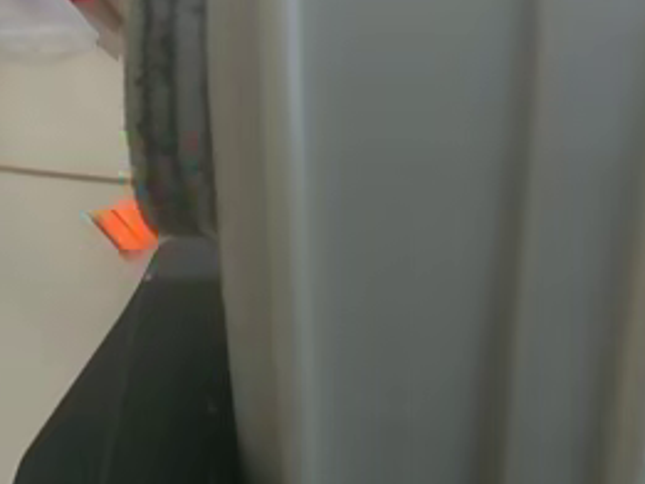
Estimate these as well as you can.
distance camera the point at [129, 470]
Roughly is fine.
approximately 6 cm

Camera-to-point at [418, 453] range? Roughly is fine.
approximately 6 cm

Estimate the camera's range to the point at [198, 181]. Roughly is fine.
approximately 6 cm

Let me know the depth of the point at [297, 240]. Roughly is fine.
approximately 6 cm

